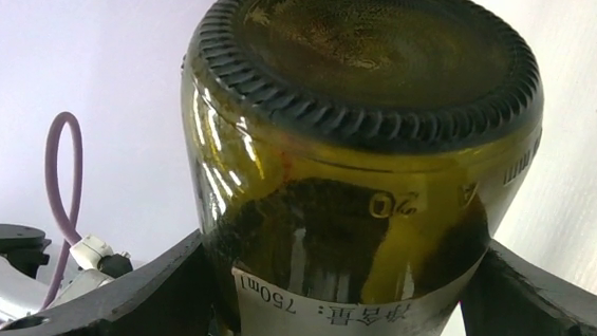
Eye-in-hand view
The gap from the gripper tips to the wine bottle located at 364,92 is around 7.9 centimetres.
